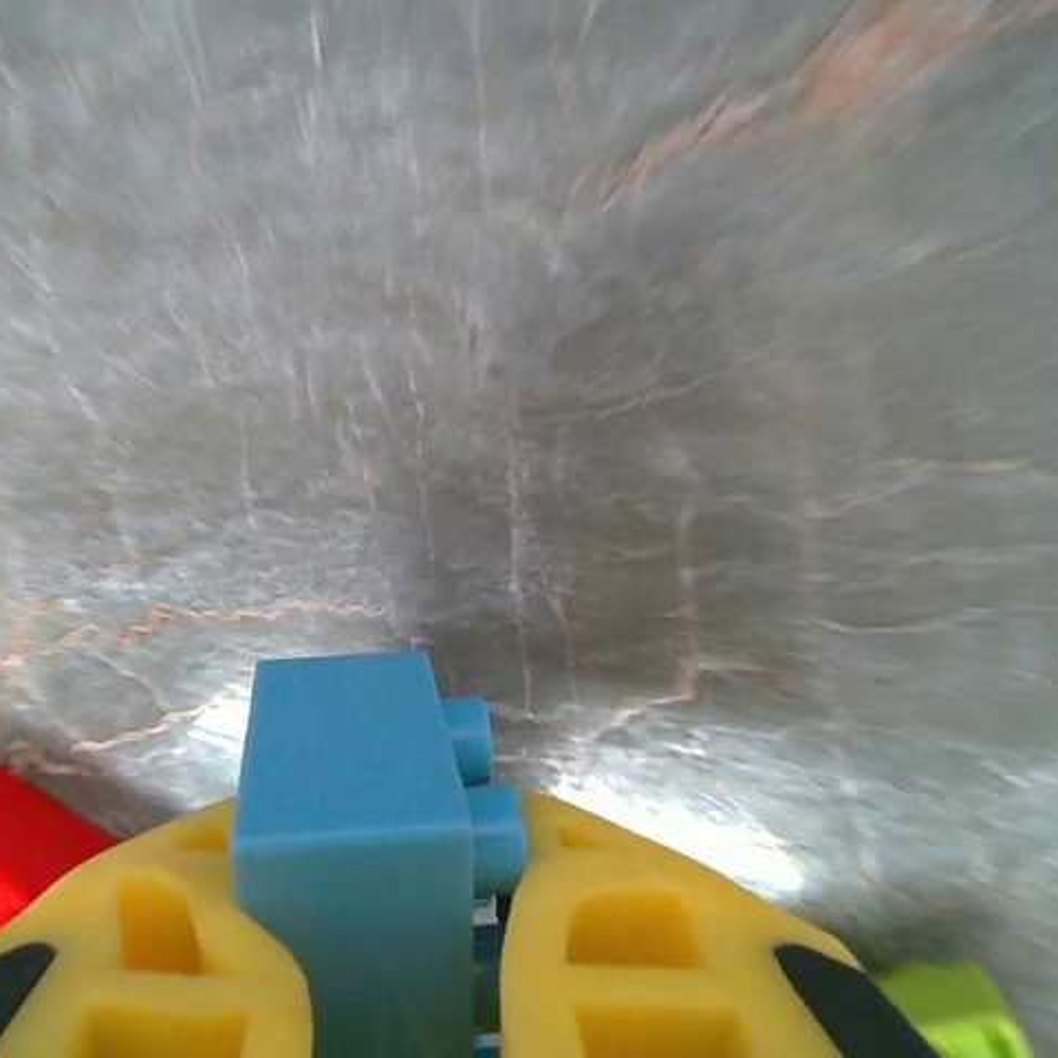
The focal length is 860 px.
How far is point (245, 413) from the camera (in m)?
0.117
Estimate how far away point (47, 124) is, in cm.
11.5
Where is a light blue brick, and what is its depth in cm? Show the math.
Position in the image: (351, 821)
Endpoints: (232, 854), (523, 854)
Apparent size = 523 − 232 = 291 px
True size ≈ 2.5 cm
Distance = focal length × true size ÷ apparent size = 860 × 2.5 ÷ 291 = 7.4 cm
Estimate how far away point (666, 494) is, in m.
0.106
